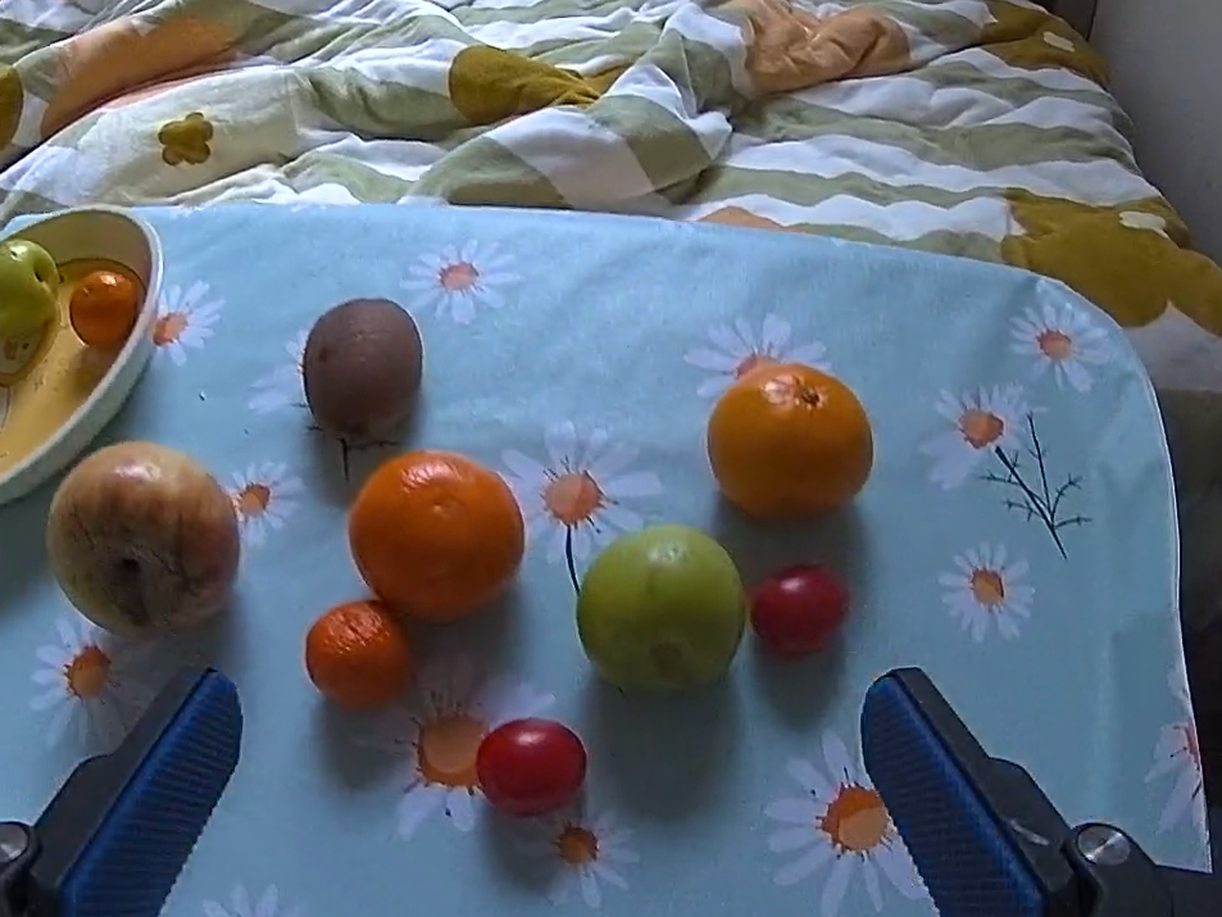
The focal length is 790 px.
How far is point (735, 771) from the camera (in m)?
0.237
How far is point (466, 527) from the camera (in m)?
0.247
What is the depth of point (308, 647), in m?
0.246
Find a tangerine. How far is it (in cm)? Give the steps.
Location: (360, 663)
Endpoints: (341, 606), (374, 706)
Size in the image = √((374 − 341)² + (706 − 606)²) = 105 px
True size ≈ 3.4 cm
Depth = focal length × true size / size in the image = 790 × 3.4 / 105 = 25.6 cm
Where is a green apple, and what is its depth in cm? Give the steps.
Location: (659, 600)
Endpoints: (577, 606), (746, 606)
Size in the image = 746 − 577 = 169 px
True size ≈ 5.1 cm
Depth = focal length × true size / size in the image = 790 × 5.1 / 169 = 23.8 cm
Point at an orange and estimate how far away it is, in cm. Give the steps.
Location: (439, 543)
Endpoints: (359, 494), (512, 576)
Size in the image = √((512 − 359)² + (576 − 494)²) = 174 px
True size ≈ 5.7 cm
Depth = focal length × true size / size in the image = 790 × 5.7 / 174 = 25.9 cm
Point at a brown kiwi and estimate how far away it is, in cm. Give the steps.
Location: (360, 368)
Endpoints: (303, 370), (421, 370)
Size in the image = 421 − 303 = 118 px
True size ≈ 4.8 cm
Depth = focal length × true size / size in the image = 790 × 4.8 / 118 = 32.1 cm
